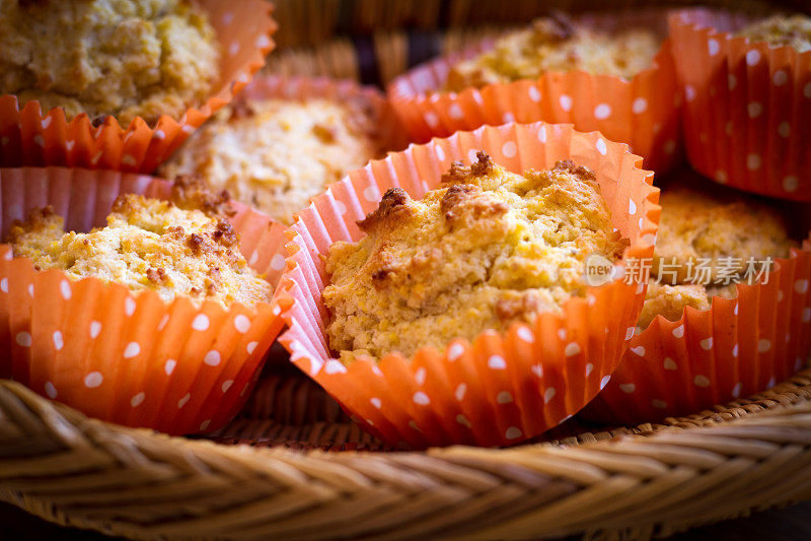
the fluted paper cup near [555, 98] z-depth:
221 millimetres
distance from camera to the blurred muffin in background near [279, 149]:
237 millimetres
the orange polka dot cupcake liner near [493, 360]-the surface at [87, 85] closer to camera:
The orange polka dot cupcake liner near [493, 360]
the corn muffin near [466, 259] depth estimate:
178 millimetres
